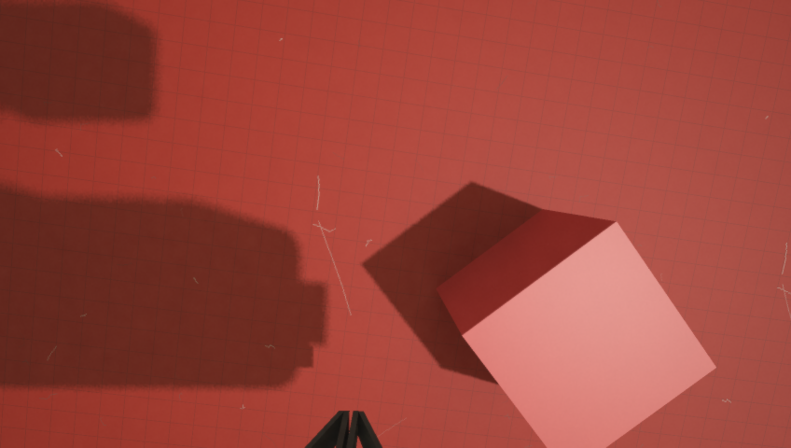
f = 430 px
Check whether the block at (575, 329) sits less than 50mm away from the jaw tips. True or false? false
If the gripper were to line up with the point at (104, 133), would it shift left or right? left
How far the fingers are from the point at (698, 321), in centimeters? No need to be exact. 14
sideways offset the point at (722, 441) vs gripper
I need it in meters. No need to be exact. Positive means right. +0.14
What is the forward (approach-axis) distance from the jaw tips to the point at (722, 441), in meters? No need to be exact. 0.04
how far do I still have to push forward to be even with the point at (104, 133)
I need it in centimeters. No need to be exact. 3
